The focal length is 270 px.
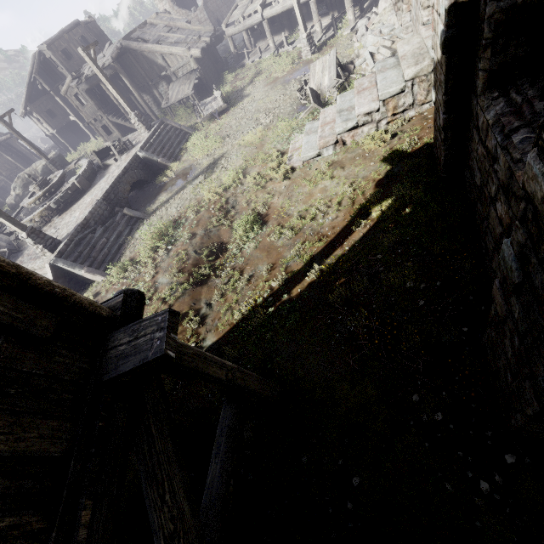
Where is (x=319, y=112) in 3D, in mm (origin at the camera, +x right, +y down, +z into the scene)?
(2089, -7059, 12047)

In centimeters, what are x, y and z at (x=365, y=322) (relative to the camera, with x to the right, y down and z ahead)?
(191, 104, 558)

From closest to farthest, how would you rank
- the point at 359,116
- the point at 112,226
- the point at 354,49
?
the point at 359,116 < the point at 112,226 < the point at 354,49

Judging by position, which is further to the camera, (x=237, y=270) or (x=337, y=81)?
(x=337, y=81)

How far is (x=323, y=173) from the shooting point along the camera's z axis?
374 inches

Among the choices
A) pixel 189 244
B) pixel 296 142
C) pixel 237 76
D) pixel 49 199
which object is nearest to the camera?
pixel 189 244

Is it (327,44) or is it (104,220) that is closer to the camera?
(104,220)

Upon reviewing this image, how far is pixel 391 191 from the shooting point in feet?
23.7

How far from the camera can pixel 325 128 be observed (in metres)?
10.0

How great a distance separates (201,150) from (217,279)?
958cm

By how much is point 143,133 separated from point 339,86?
1249 cm

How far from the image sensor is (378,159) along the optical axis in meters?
8.05

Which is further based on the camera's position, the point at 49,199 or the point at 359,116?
the point at 49,199

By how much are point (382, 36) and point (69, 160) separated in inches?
1417

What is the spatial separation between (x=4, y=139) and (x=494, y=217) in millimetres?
47291

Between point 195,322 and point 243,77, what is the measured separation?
2110cm

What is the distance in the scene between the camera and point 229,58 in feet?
91.1

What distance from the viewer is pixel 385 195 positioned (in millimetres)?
7281

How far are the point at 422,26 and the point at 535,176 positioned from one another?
32.5 feet

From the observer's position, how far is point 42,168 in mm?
28781

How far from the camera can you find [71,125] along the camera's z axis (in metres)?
37.2

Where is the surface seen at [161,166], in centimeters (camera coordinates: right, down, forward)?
(-656, -630, 1620)

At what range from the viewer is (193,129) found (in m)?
19.0
